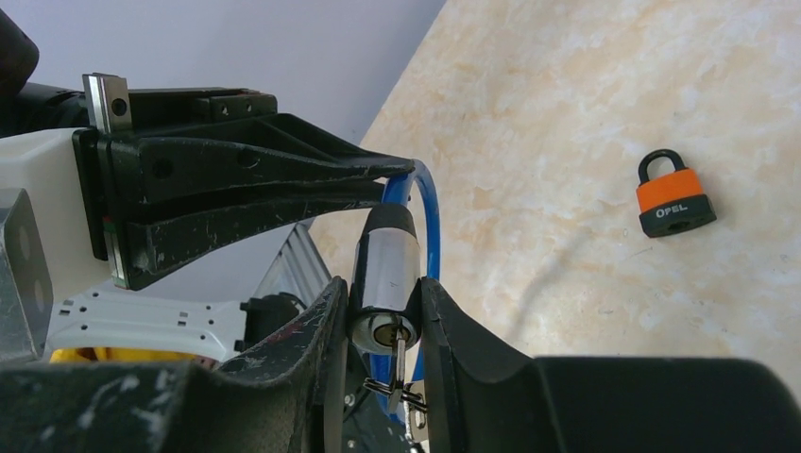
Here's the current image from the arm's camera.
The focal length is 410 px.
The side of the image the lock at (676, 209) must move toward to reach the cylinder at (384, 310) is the left.
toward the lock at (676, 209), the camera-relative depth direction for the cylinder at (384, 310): farther
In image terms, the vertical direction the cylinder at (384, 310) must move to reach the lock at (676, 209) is up.
